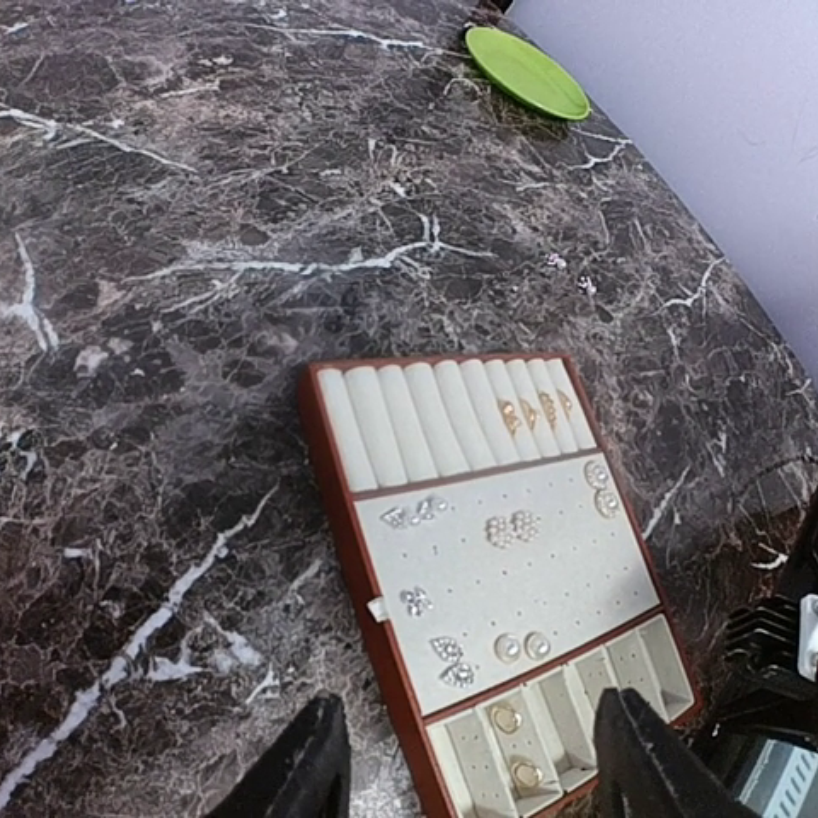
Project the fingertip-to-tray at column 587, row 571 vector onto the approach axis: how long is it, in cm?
15.1
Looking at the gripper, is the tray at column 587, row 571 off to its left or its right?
right
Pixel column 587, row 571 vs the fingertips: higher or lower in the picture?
higher
